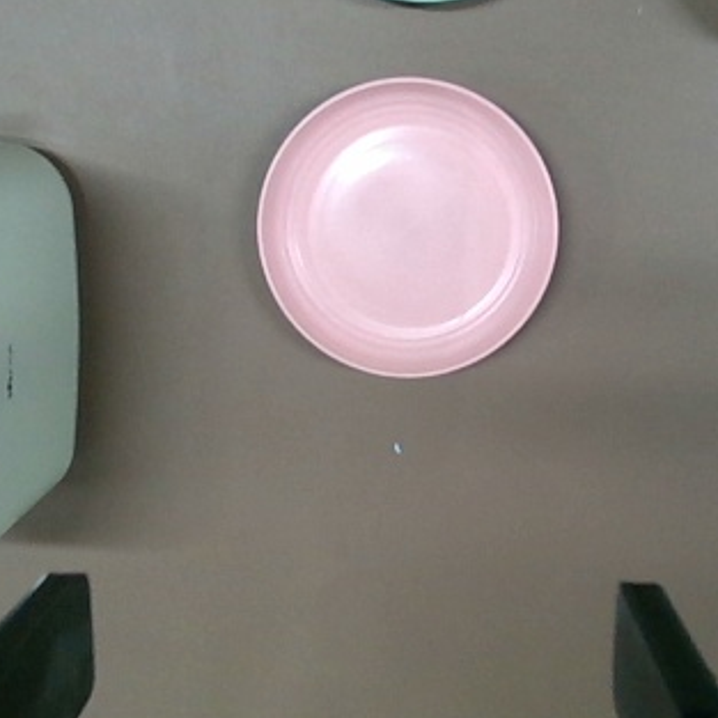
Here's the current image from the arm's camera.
Quick check: width of the pink plate at (409,223)? Measure in mm. Digits only.
Answer: 201
please estimate depth for the pink plate at (409,223)
Measure in mm. Digits only.
Answer: 608
